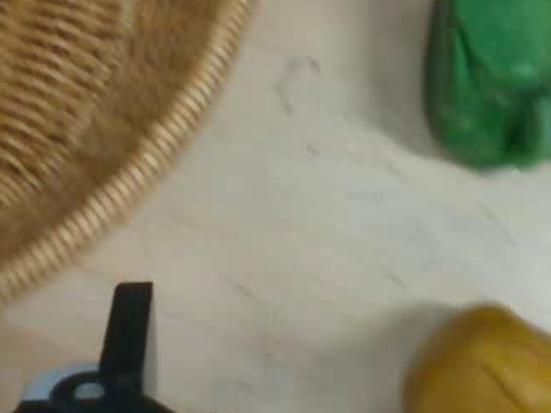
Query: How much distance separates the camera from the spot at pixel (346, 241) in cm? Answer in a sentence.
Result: Relative to the camera, the spot at pixel (346, 241) sits at a depth of 32.6 cm.
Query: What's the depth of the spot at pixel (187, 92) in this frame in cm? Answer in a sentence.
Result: The camera sees the spot at pixel (187, 92) at a depth of 26.3 cm.
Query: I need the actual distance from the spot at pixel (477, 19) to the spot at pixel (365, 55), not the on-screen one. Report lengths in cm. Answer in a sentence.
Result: The distance of the spot at pixel (477, 19) from the spot at pixel (365, 55) is about 5.3 cm.
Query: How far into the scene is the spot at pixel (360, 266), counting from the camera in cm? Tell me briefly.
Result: The spot at pixel (360, 266) sits 32.3 cm from the camera.
